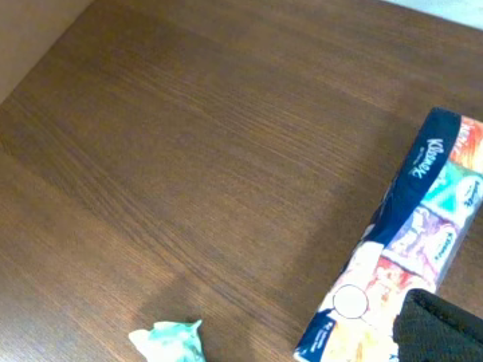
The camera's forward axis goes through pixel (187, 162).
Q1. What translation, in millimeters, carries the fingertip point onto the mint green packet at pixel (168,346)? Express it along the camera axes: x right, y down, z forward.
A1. -15, 126, 281

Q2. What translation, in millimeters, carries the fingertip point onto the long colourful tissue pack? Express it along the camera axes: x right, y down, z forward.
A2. 180, 42, 261

